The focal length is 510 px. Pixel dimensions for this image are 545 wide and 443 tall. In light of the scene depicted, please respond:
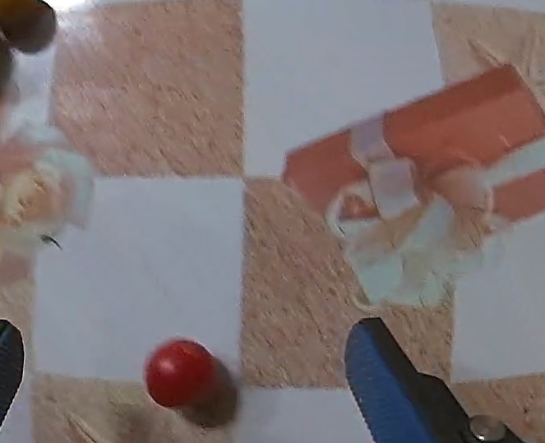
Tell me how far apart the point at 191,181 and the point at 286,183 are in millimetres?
29

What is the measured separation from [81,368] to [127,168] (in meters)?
0.065

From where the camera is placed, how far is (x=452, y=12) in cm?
16.1

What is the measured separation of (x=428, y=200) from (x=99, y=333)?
110mm

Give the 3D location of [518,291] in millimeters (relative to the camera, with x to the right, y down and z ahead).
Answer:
(81, 23, 151)

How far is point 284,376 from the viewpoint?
147mm

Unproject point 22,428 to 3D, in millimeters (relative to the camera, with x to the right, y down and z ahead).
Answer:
(-79, 70, 142)

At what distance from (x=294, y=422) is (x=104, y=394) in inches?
2.32

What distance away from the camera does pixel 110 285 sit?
0.149 metres

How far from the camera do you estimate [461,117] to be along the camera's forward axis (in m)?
0.157

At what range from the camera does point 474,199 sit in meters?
0.154

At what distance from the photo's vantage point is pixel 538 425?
0.146 meters

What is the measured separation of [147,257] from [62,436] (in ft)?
0.217

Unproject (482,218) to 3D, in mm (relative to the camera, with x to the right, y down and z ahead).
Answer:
(68, 0, 153)

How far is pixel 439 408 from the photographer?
86 millimetres

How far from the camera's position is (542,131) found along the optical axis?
15.7 centimetres

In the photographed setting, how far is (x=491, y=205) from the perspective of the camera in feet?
0.504

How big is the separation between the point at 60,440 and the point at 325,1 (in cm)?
17.1
